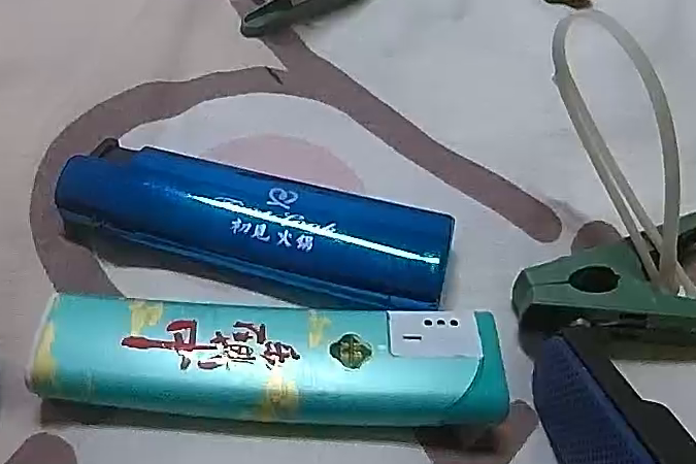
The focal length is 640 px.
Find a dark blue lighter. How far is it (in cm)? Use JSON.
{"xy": [254, 232], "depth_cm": 11.6}
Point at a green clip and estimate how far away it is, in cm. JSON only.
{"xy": [624, 298], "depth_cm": 10.1}
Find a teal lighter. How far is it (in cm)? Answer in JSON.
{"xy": [268, 361], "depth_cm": 9.5}
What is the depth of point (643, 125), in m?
0.151
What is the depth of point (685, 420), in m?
0.089
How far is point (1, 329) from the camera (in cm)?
10.7
